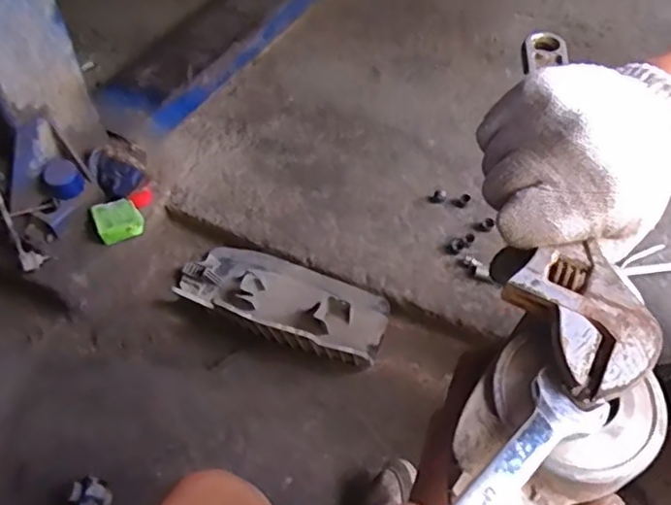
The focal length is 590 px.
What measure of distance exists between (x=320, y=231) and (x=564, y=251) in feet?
3.299

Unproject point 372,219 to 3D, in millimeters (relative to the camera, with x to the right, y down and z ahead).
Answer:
(82, -71, 1306)

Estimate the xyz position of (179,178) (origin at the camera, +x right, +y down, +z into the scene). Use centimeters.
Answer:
(-35.8, -17.1, 136.9)

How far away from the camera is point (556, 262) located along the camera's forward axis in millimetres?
275

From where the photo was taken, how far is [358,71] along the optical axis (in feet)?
5.566

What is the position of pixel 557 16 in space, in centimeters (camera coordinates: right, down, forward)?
(69.7, -74.2, 186.9)

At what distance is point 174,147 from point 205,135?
9.2 centimetres

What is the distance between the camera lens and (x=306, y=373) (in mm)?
1100

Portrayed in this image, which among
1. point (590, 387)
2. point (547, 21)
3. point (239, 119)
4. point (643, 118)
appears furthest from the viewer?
point (547, 21)

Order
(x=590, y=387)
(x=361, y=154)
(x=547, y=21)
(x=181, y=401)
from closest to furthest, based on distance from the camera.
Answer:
(x=590, y=387), (x=181, y=401), (x=361, y=154), (x=547, y=21)

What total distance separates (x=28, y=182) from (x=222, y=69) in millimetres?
671

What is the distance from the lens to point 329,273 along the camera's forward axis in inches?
48.11

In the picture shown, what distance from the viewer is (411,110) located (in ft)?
5.194

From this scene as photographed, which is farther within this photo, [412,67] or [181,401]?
[412,67]

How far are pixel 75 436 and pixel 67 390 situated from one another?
81 millimetres

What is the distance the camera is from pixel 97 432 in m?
1.014

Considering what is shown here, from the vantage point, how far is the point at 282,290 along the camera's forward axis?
1.221 m

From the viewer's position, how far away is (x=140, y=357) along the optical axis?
108.1 cm

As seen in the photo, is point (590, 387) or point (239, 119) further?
point (239, 119)

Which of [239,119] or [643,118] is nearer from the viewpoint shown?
[643,118]

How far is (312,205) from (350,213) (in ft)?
0.288

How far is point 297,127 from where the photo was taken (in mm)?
1545

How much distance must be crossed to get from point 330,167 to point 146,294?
0.504 m
